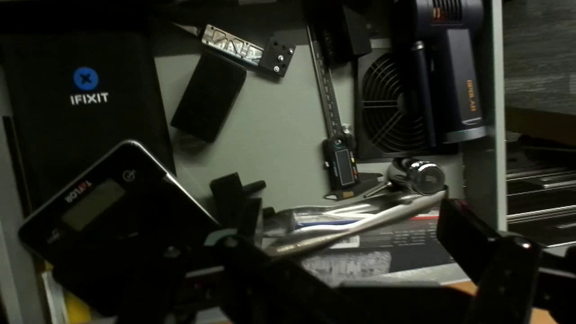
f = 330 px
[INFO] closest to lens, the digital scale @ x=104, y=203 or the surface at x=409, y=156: The digital scale @ x=104, y=203.
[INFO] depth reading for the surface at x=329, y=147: 0.375 m.
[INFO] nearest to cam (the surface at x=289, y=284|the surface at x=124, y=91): The surface at x=289, y=284.
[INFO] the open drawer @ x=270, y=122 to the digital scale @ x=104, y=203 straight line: 0.188 m.
